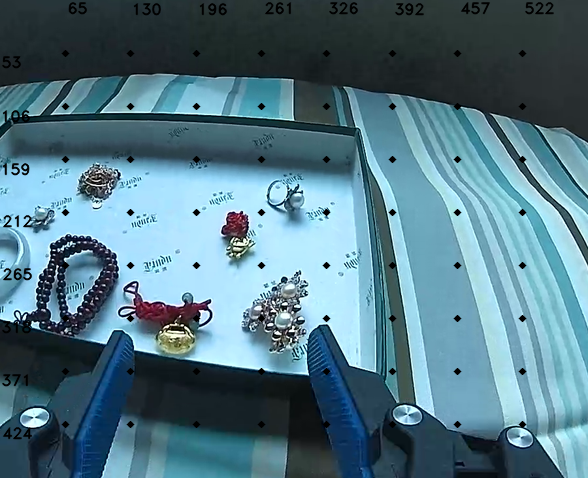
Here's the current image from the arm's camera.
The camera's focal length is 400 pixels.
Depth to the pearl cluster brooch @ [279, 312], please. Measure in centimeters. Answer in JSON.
{"result_cm": 21.2}
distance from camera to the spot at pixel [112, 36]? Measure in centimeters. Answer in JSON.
{"result_cm": 62.7}
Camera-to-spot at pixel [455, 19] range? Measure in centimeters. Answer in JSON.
{"result_cm": 61.6}
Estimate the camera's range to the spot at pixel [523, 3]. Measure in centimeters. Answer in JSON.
{"result_cm": 57.2}
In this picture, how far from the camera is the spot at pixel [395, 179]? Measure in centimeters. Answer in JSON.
{"result_cm": 34.6}
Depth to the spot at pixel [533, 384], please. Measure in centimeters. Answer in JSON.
{"result_cm": 20.8}
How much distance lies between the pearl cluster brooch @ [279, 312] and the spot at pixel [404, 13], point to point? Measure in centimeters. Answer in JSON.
{"result_cm": 63.4}
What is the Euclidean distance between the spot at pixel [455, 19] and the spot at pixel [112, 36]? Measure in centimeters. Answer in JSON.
{"result_cm": 64.3}
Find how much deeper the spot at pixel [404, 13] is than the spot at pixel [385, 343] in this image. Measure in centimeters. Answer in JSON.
{"result_cm": 43.0}
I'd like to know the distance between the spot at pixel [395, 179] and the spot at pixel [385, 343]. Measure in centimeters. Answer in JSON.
{"result_cm": 19.5}
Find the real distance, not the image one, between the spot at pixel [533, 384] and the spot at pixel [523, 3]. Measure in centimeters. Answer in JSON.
{"result_cm": 70.8}
